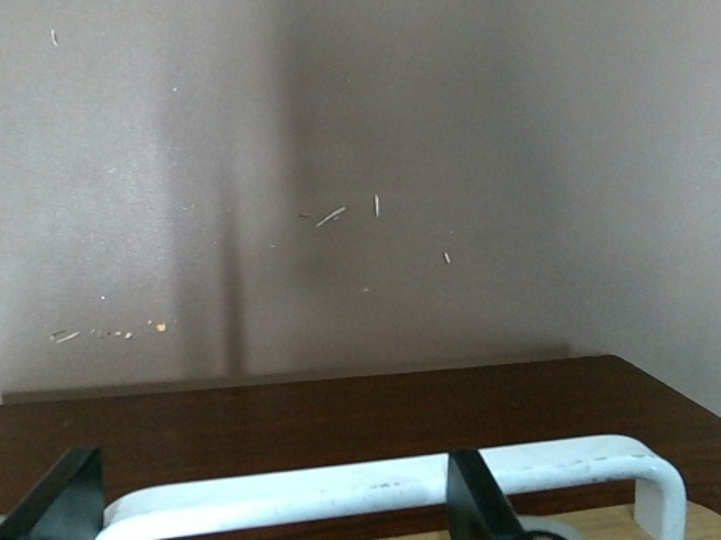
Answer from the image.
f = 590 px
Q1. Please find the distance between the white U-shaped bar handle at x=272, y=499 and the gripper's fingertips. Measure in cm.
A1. 1.7

